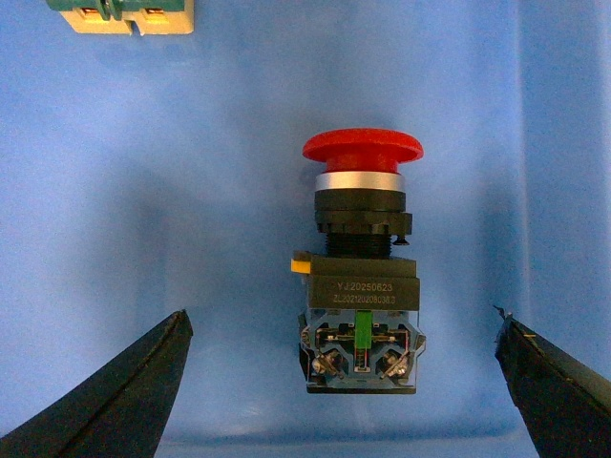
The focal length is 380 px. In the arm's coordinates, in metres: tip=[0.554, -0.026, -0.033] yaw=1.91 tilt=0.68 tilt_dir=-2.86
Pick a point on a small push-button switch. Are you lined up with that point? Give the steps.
Small push-button switch: pixel (363, 287)
Going straight down, the gripper lands at: (338, 314)
Error right in the image ≈ 0.007 m
Error up in the image ≈ 0.007 m
Image right, in the arm's axes = (cos(yaw), sin(yaw)) = (cos(1.91), sin(1.91)) = (-0.333, 0.943)
Image up, in the arm's axes = (-sin(yaw), cos(yaw)) = (-0.943, -0.333)
Move = error right × image right + error up × image up = 0.007 × (-0.333, 0.943) + 0.007 × (-0.943, -0.333) = (-0.009, 0.004) m
New position = tip + move = (0.554, -0.026) + (-0.009, 0.004) = (0.545, -0.022) m
Distance to move = √((-0.009)² + 0.004²) = 0.010 m
Lined up (within 0.02 m)? 0.010 < 0.02, so yes
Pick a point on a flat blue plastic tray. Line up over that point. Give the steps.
Flat blue plastic tray: pixel (144, 211)
Going straight down, the gripper lands at: (338, 314)
Error right in the image ≈ -0.064 m
Error up in the image ≈ 0.033 m
Image right, in the arm's axes = (cos(yaw), sin(yaw)) = (cos(1.91), sin(1.91)) = (-0.333, 0.943)
Image up, in the arm's axes = (-sin(yaw), cos(yaw)) = (-0.943, -0.333)
Move = error right × image right + error up × image up = -0.064 × (-0.333, 0.943) + 0.033 × (-0.943, -0.333) = (-0.010, -0.071) m
New position = tip + move = (0.554, -0.026) + (-0.010, -0.071) = (0.544, -0.097) m
Distance to move = √((-0.010)² + (-0.071)²) = 0.072 m
Already lined up (within 0.02 m)? 0.072 ≥ 0.02, so no
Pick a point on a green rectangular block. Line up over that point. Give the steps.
Green rectangular block: pixel (120, 14)
Going straight down, the gripper lands at: (338, 314)
Error right in the image ≈ -0.071 m
Error up in the image ≈ 0.095 m
Image right, in the arm's axes = (cos(yaw), sin(yaw)) = (cos(1.91), sin(1.91)) = (-0.333, 0.943)
Image up, in the arm's axes = (-sin(yaw), cos(yaw)) = (-0.943, -0.333)
Move = error right × image right + error up × image up = -0.071 × (-0.333, 0.943) + 0.095 × (-0.943, -0.333) = (-0.066, -0.099) m
New position = tip + move = (0.554, -0.026) + (-0.066, -0.099) = (0.488, -0.125) m
Distance to move = √((-0.066)² + (-0.099)²) = 0.119 m
Already lined up (within 0.02 m)? 0.119 ≥ 0.02, so no
